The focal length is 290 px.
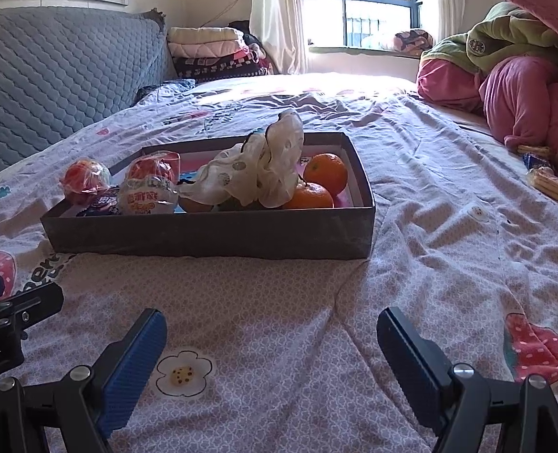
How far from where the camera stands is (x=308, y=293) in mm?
168

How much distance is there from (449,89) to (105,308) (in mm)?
985

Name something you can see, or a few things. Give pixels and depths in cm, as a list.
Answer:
- shallow grey box (204, 232): 19.7 cm
- bedsheet (420, 279): 16.9 cm
- red-and-white wrapped ball (148, 190): 20.8 cm
- red wrapped ball (84, 178): 23.7 cm
- white crumpled cloth bag (258, 169): 18.2 cm

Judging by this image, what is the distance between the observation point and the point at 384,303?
0.506ft

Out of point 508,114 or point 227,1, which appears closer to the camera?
point 508,114

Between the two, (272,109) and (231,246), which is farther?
(272,109)

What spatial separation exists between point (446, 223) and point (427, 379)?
19.4 cm

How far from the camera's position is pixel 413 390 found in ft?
0.24

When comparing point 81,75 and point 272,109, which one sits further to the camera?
point 81,75

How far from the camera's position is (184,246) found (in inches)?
8.11

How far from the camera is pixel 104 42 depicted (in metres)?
0.95

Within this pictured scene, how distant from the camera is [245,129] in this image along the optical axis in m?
0.52

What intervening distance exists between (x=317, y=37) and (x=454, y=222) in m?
3.37

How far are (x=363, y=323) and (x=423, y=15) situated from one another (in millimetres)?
3741

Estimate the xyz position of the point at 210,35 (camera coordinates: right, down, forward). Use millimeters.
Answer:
(-449, -1274, 1614)

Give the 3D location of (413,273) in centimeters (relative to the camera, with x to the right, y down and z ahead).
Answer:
(8.8, 3.0, 17.6)

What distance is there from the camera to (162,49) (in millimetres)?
1493

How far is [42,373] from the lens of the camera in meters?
0.12
